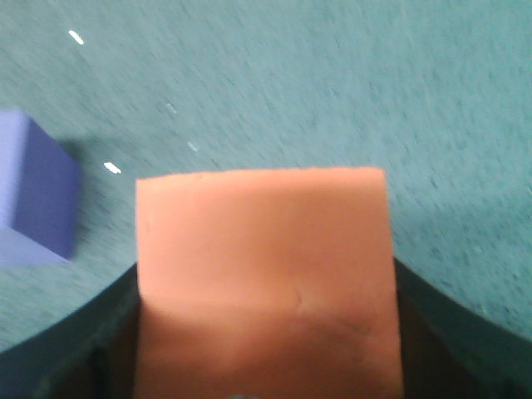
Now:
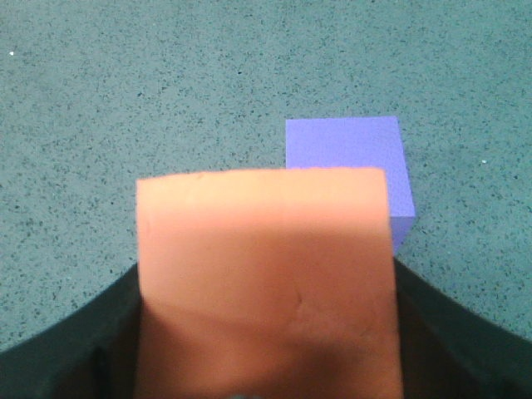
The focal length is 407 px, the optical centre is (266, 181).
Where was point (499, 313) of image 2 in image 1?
hidden
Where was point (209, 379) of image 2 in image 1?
moved
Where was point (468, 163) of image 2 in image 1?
[174, 150]
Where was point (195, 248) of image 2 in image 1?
moved
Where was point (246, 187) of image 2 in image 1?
moved
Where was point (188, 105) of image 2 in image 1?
out of view
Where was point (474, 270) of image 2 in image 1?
hidden
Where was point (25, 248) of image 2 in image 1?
out of view
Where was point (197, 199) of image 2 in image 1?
moved
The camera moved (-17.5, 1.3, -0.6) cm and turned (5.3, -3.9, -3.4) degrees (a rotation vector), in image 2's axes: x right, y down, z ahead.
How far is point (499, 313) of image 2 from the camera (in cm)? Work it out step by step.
Same point in image 1: hidden, so can't triangulate
Depth by eye ~ 22.2 cm
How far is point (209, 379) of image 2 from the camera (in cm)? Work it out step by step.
Same point in image 1: it moved, so can't triangulate
Depth by eye ~ 8.6 cm
